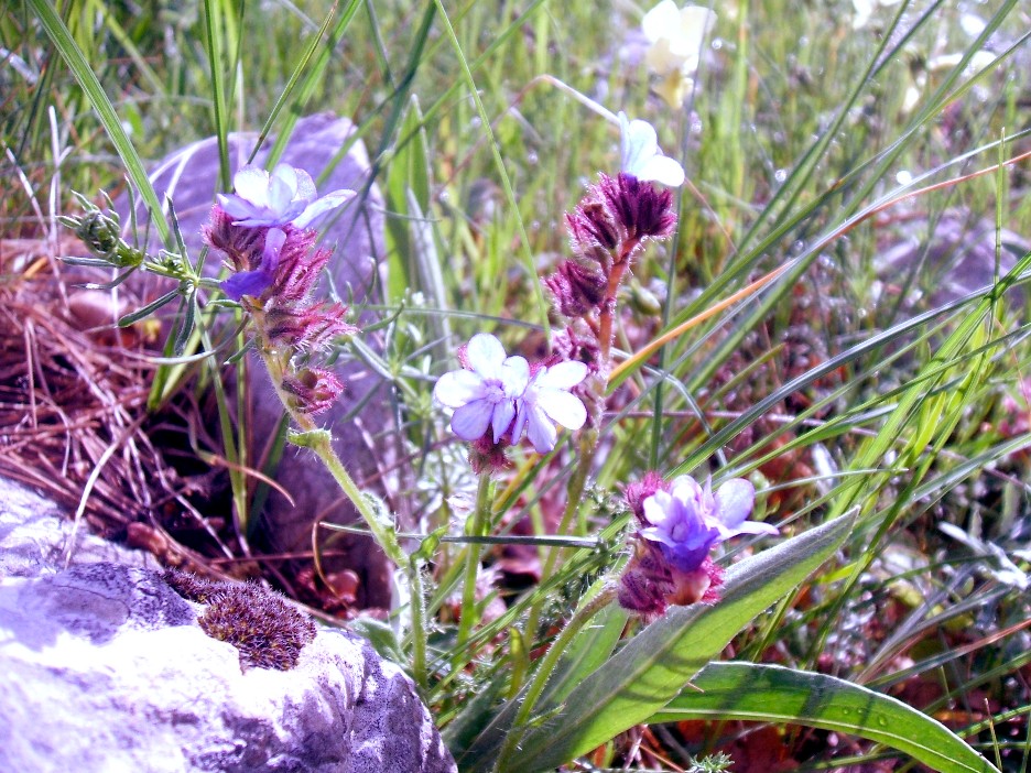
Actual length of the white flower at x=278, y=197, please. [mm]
19
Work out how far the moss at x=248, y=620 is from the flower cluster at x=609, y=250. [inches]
3
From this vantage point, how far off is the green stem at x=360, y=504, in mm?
223
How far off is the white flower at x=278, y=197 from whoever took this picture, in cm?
21
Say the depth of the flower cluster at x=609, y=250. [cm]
24
